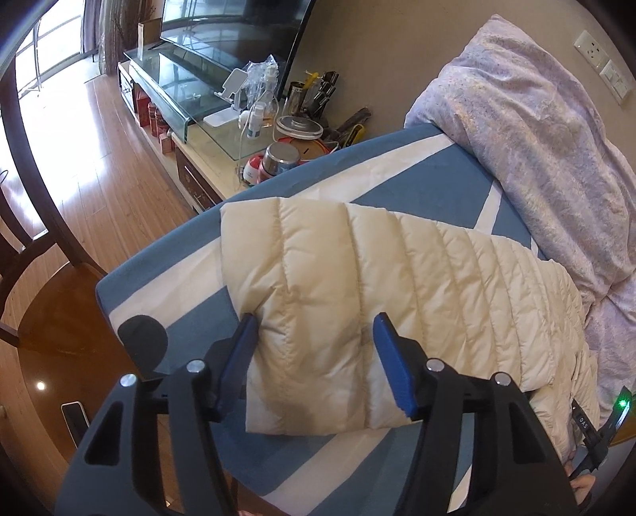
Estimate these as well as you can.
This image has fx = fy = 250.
point 425,66 z distance from camera (inches) ... 17.3
Euclidean point 267,395–point 240,120 (inches) ... 27.1
point-to-point distance point 248,293–point 451,271 (inches) ... 5.9
point 167,226 to point 267,395 depth separation (inches) ... 35.8
